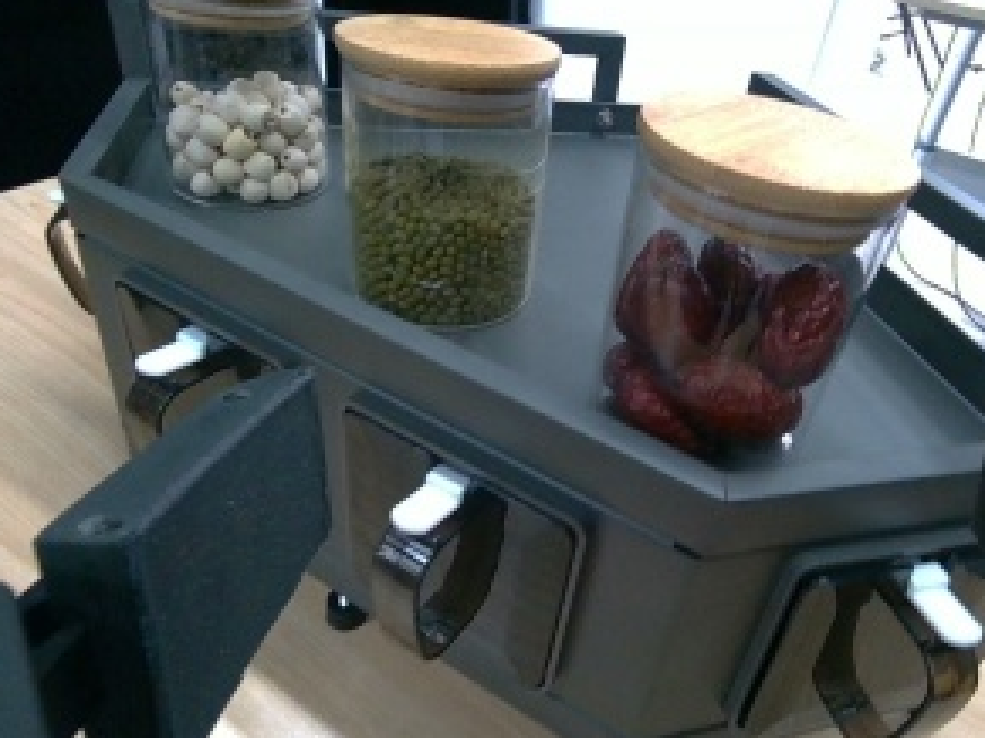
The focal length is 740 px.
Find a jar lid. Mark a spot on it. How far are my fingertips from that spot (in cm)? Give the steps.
Where the fingertips would meet: at (641, 400), depth ≈ 11.2 cm
Jar lid: at (773, 157), depth ≈ 15.9 cm
Ahead = object depth − fingertip depth = 15.9 − 11.2 = 4.7 cm
Right of the fingertips ≈ 3.2 cm
Down from the fingertips ≈ -5.0 cm
Straight-line distance = √(ahead² + right² + down²) = √(4.7² + 3.2² + (-5.0)²) = 7.6 cm
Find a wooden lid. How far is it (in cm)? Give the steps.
Pixel: (448, 52)
Edges: (336, 40), (558, 65)
Span in the image = √((558 − 336)² + (65 − 40)²) = 223 px
Real span ≈ 6.1 cm
Depth = focal length × real span ÷ span in the image = 740 × 6.1 ÷ 223 = 20.2 cm
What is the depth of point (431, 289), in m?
0.233
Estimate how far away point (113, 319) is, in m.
0.278
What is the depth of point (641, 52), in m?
1.751
